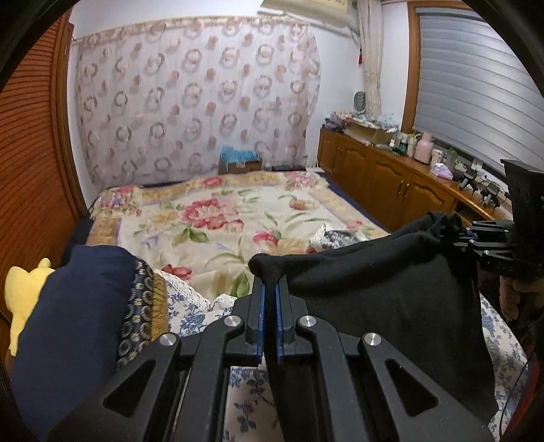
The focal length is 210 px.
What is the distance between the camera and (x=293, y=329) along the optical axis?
7.2 cm

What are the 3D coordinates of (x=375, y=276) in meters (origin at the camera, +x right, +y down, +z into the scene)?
(0.083, 0.040, 0.148)

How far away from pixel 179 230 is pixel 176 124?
1188mm

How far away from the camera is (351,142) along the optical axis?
5.409 ft

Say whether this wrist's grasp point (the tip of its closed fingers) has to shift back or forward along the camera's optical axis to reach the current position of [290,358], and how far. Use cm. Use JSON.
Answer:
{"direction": "back", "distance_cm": 6.8}

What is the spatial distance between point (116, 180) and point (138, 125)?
55.4cm

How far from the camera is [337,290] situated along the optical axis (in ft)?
0.45

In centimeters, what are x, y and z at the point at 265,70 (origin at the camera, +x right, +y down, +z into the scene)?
(-3.8, -136.9, 147.7)

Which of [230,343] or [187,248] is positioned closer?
[230,343]

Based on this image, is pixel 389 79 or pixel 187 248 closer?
pixel 187 248

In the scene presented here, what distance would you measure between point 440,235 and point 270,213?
81.8 cm

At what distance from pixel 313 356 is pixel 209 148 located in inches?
75.09

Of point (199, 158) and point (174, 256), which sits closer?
point (174, 256)

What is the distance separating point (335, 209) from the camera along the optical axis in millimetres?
1047

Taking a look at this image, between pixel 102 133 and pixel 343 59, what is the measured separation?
95.51 inches

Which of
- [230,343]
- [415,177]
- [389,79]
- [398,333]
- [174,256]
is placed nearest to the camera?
[230,343]

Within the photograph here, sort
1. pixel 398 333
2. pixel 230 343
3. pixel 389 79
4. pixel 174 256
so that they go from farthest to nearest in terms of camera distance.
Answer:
pixel 389 79 → pixel 174 256 → pixel 398 333 → pixel 230 343

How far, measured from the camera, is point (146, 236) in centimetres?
75.8

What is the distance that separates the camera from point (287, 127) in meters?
1.83

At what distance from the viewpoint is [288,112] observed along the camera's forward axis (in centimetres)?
175.3

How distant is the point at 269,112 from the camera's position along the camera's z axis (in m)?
1.72

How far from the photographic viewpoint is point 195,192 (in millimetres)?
1088

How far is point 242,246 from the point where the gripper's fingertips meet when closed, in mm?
629

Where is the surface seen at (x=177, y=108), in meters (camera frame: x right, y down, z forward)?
(-0.768, -0.980, 1.427)

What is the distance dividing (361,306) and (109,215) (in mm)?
1090

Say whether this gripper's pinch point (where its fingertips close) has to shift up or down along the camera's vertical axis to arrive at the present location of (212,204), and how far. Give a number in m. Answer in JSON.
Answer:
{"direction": "up", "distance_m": 0.139}

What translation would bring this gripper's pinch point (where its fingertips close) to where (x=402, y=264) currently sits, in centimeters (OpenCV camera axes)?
(12.1, 0.0, 3.0)
